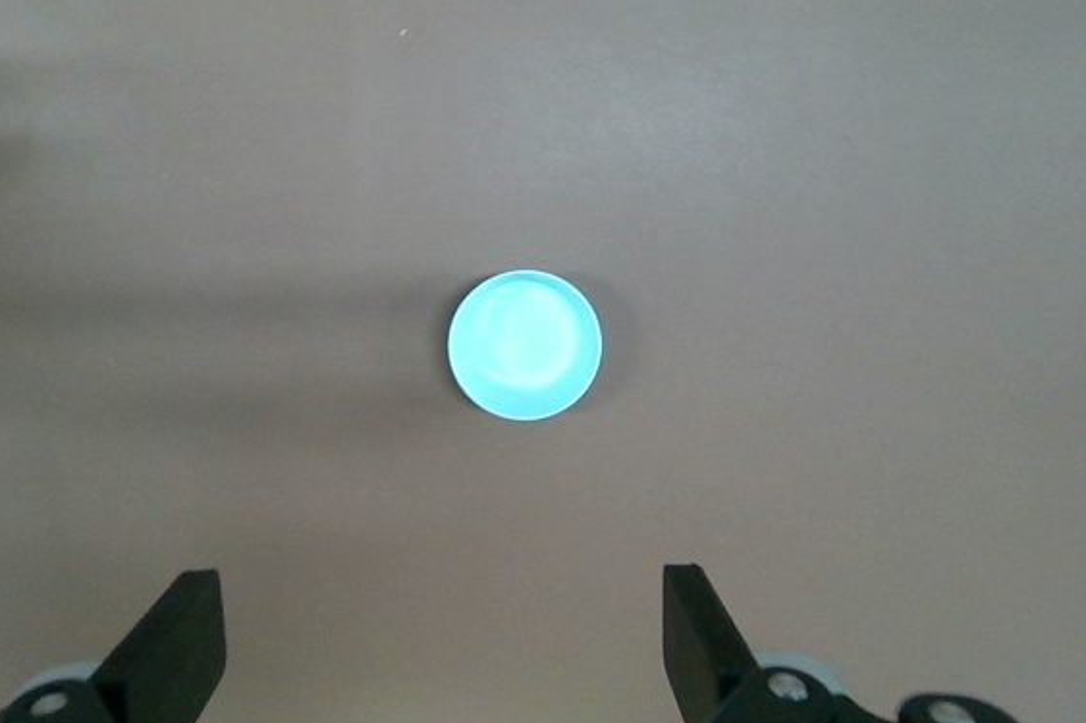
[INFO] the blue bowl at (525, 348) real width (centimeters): 12.5
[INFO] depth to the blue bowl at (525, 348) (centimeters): 62.4
